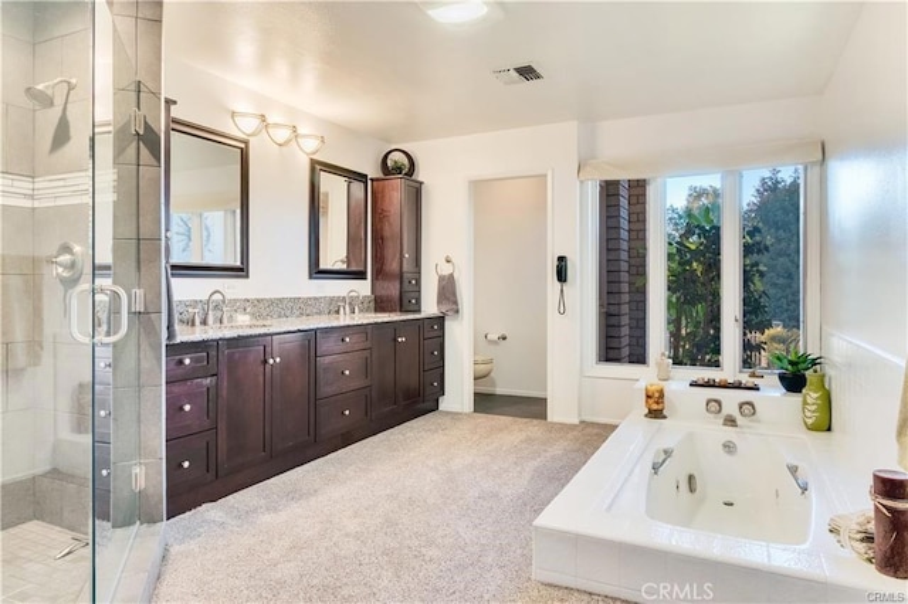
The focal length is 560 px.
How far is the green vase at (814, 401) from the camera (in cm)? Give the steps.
Endpoints: (817, 370), (817, 432)
True size ≈ 35.6 cm
Size in the image = 432 - 370 = 62 px
Distance = focal length * true size / size in the image = 560 * 35.6 / 62 = 321.5 cm
